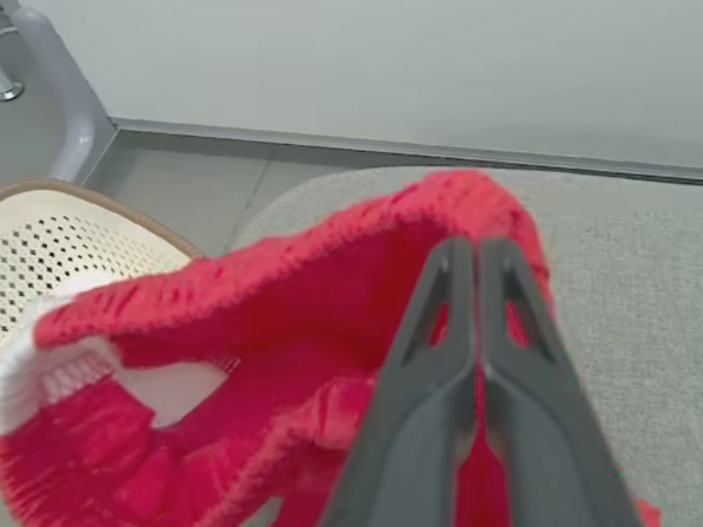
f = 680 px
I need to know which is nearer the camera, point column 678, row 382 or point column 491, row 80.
point column 678, row 382
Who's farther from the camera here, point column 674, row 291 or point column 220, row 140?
point column 220, row 140
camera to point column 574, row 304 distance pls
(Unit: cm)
approx. 33.9 centimetres
